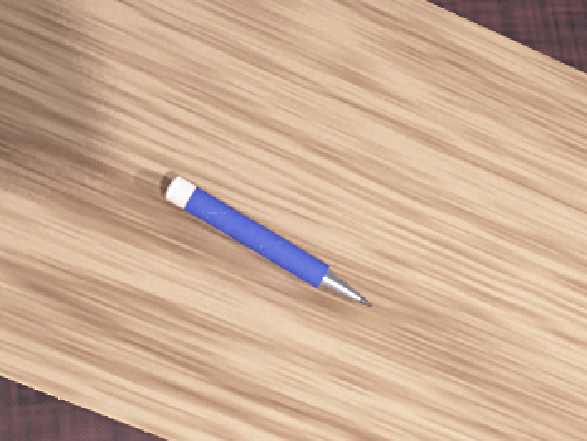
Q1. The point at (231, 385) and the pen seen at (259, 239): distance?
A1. In the real scene, the point at (231, 385) and the pen seen at (259, 239) are separated by 0.06 meters, point to point.

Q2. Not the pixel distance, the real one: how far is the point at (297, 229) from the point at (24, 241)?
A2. The real-world distance between the point at (297, 229) and the point at (24, 241) is approximately 0.11 meters.

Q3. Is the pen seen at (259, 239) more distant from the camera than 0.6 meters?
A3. nope

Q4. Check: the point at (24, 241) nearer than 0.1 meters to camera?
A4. nope

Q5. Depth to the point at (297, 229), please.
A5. The z-distance from the camera to the point at (297, 229) is 0.38 meters.

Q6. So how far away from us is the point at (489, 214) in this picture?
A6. The camera's distance to the point at (489, 214) comes out to 0.40 meters.

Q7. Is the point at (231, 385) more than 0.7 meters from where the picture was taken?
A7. nope

